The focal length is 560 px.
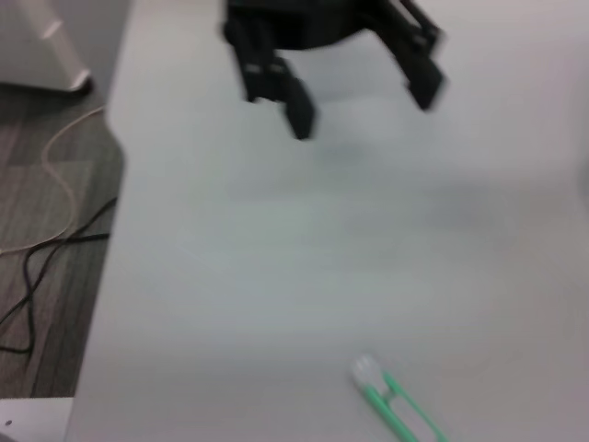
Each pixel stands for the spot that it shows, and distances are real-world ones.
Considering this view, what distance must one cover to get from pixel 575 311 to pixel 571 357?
28 mm

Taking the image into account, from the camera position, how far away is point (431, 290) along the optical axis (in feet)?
1.057

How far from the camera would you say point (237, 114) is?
428mm

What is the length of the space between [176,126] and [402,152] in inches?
6.78

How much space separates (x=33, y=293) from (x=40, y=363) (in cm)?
17.5

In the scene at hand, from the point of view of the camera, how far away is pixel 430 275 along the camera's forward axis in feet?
1.076

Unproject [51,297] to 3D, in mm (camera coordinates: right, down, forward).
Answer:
(-545, 165, 1229)

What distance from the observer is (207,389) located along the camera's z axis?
0.300m

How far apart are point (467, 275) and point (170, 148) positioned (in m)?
0.229

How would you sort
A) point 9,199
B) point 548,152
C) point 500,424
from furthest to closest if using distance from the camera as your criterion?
point 9,199, point 548,152, point 500,424

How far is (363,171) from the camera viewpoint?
0.381 meters

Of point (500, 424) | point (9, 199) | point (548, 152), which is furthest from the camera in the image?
point (9, 199)

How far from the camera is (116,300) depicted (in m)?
0.341

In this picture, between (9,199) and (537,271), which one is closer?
(537,271)

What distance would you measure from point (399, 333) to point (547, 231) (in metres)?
0.113

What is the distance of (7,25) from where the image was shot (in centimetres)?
146.0

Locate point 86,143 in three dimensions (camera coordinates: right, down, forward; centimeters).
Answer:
(-57.4, -21.2, 150.2)

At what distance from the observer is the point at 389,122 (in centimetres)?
40.6

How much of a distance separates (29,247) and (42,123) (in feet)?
1.391

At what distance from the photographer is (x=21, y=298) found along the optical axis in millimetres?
1240

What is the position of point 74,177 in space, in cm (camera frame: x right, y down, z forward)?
(-57.9, -11.5, 143.5)

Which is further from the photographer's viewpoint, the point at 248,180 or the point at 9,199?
the point at 9,199
